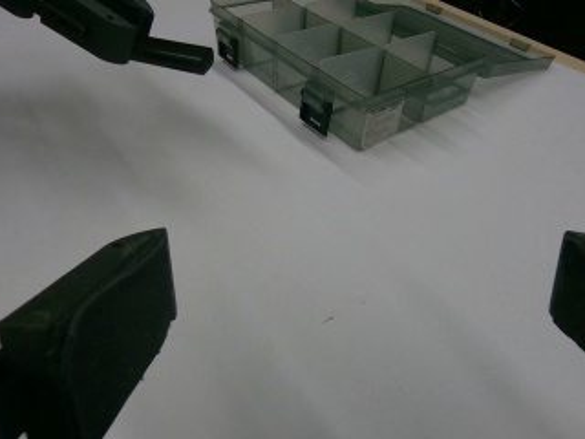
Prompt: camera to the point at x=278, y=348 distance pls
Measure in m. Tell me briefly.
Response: Looks like 0.168 meters.

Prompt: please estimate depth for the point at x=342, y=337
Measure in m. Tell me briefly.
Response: Looks like 0.171 meters.

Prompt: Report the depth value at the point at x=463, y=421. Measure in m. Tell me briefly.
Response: Roughly 0.147 meters.

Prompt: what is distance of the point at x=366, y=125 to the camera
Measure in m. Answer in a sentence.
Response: It's roughly 0.249 meters from the lens.

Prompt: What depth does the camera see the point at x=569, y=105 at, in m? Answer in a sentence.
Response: The camera is 0.321 meters from the point at x=569, y=105.

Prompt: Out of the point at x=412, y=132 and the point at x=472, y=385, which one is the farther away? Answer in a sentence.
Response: The point at x=412, y=132 is the farther one.

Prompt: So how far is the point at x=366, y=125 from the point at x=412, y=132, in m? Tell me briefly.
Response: Approximately 0.053 meters.

